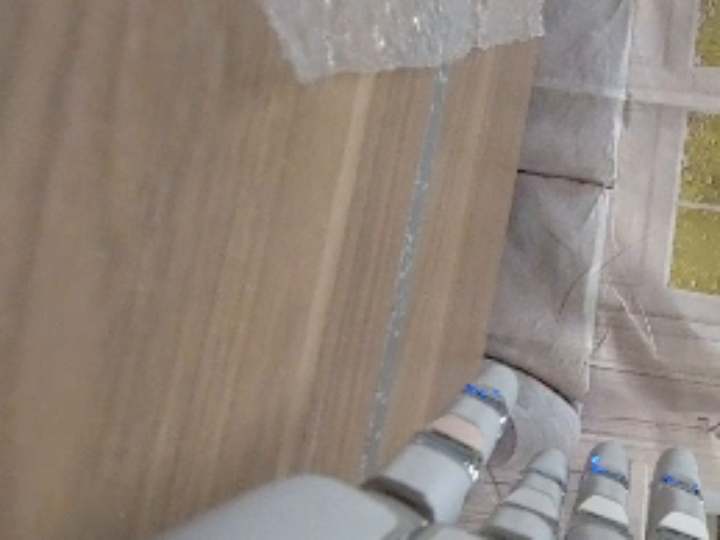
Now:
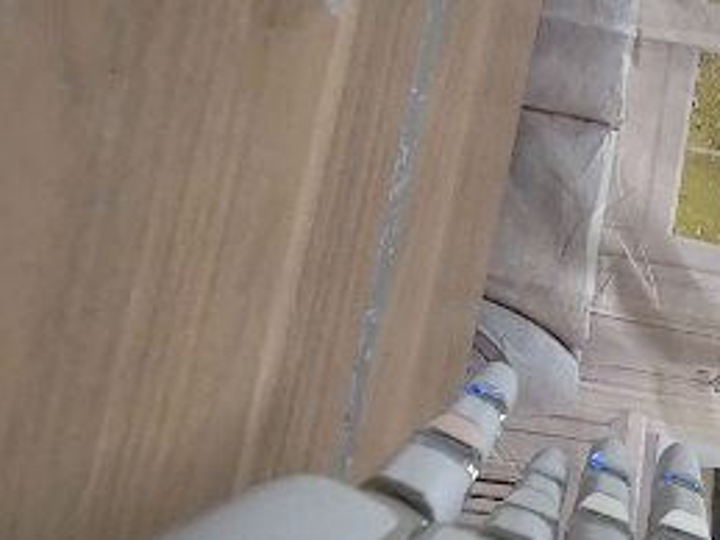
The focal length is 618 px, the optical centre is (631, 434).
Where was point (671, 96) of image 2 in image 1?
[661, 155]
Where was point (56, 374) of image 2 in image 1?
[92, 517]
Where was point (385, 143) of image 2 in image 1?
[390, 235]
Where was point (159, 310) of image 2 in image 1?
[185, 437]
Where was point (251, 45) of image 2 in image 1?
[269, 178]
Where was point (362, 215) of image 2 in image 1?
[370, 306]
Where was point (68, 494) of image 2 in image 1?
out of view
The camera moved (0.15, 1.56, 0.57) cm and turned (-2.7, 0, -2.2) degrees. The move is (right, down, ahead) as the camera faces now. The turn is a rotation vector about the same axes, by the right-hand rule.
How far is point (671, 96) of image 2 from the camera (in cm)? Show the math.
Match in image 1: (661, 155)
Lens distortion: small, but non-square pixels can throw off triangulation
Depth: about 55.5 cm
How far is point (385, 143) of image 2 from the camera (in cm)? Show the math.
Match in image 1: (390, 235)
Lens distortion: small, but non-square pixels can throw off triangulation
Depth: about 25.1 cm
